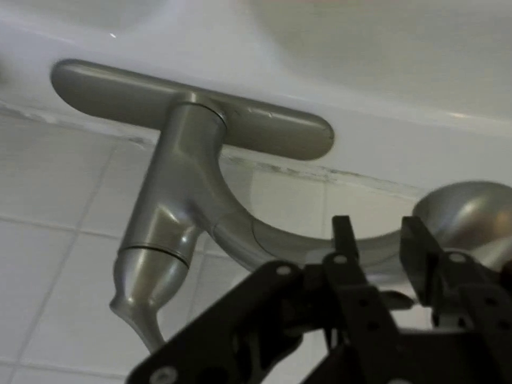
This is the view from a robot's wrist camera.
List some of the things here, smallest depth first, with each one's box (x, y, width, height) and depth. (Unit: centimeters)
gray metal object: [110, 248, 78, 103]; 27.2 cm
gray metal object: [51, 60, 283, 100]; 36.4 cm

